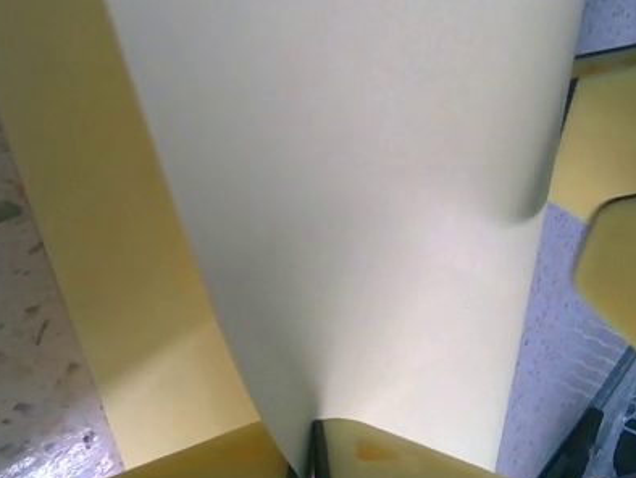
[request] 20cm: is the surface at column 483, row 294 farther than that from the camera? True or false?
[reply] false
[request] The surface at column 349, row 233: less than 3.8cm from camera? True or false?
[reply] false
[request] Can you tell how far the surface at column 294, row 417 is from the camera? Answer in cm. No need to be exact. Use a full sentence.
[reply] The surface at column 294, row 417 has a depth from the camera of 9cm.
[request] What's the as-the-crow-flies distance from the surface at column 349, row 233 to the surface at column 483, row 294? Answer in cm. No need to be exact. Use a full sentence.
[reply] The direct distance between the surface at column 349, row 233 and the surface at column 483, row 294 works out to 5cm.
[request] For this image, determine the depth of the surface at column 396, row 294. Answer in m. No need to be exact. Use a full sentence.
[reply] The distance between the lens and the surface at column 396, row 294 is 0.10m.
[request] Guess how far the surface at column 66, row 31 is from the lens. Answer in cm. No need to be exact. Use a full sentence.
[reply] Seen from the camera, the surface at column 66, row 31 lies at a depth of 7cm.
